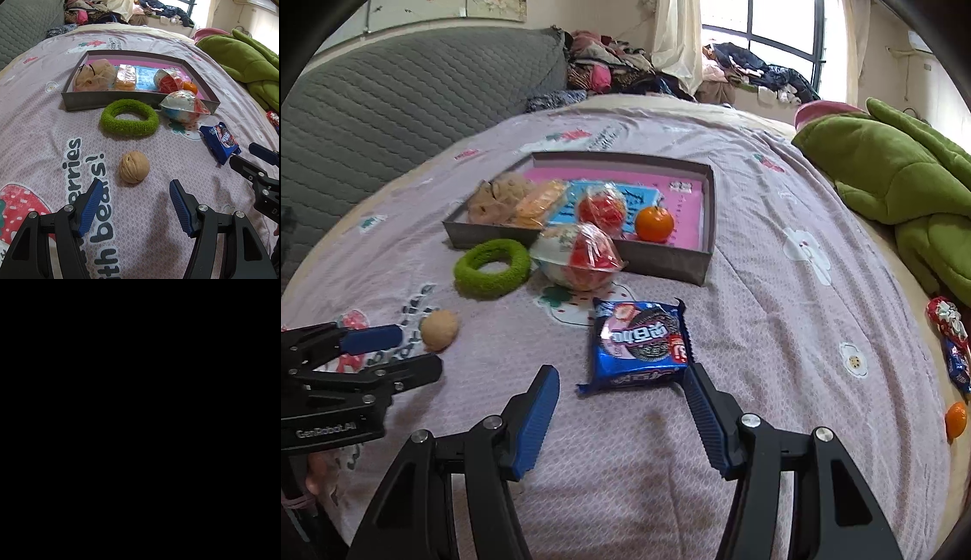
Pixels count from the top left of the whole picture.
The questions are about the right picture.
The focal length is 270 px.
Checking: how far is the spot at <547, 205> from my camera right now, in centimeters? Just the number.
26.7
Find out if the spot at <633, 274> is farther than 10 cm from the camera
yes
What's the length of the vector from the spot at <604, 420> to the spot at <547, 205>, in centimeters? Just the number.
22.6
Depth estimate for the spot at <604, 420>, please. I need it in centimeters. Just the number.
14.0
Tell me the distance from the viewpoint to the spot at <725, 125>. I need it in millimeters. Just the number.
621
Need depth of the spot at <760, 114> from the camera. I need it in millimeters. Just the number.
1856
